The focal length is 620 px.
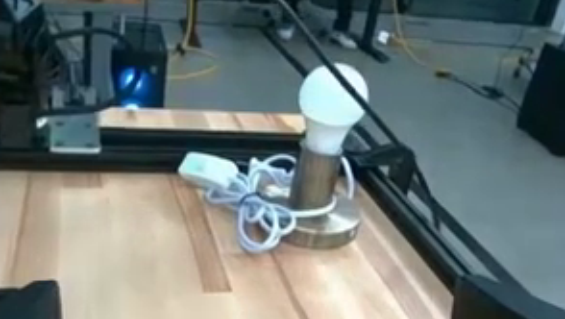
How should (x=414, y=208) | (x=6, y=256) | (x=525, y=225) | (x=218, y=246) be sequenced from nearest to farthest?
(x=6, y=256)
(x=218, y=246)
(x=414, y=208)
(x=525, y=225)

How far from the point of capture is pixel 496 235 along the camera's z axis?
8.376ft

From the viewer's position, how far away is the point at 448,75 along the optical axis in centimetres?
456.8

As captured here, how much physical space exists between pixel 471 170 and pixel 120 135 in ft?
8.853

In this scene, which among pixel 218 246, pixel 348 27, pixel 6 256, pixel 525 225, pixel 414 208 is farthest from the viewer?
pixel 348 27

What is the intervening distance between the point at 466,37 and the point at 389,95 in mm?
1225

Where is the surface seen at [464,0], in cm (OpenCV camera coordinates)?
(129.8, -113.7, 482.0)

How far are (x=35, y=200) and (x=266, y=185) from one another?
0.715 feet

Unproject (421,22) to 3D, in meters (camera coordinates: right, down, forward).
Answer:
(1.009, -1.002, 4.863)

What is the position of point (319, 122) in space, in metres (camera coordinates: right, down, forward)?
(0.030, -0.030, 0.535)

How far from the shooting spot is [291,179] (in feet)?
1.911

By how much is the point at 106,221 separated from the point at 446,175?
264.9cm

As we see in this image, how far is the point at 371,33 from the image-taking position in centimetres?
457.9

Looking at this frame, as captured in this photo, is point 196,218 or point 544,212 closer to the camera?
point 196,218

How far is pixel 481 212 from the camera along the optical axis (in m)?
2.739

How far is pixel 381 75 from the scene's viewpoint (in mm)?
4434

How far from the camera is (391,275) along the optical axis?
54.1cm

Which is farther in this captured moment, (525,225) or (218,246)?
(525,225)

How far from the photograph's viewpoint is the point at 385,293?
51.8cm

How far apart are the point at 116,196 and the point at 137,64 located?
1.707m

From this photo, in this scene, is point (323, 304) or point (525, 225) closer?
point (323, 304)

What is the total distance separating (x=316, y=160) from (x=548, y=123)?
3.373m

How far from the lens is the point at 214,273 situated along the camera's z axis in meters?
0.499
